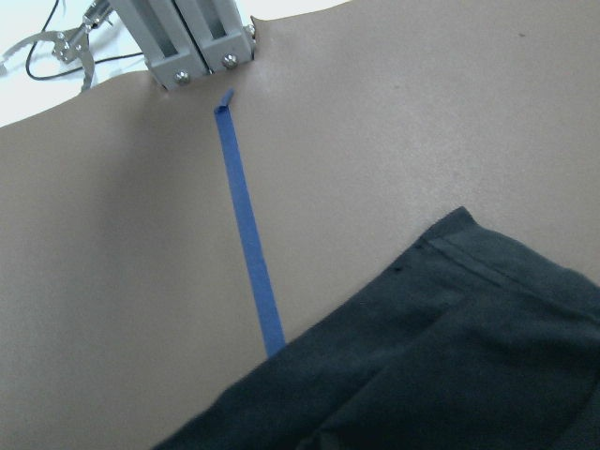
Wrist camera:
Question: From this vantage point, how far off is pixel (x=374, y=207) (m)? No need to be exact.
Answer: 0.23m

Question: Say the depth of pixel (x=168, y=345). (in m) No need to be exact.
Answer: 0.22m

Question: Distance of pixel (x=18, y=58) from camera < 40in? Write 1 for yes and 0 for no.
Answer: 1

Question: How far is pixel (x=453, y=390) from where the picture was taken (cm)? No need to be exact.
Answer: 18cm

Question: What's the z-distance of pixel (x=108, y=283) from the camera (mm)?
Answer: 239mm

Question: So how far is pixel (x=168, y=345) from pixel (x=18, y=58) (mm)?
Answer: 489mm

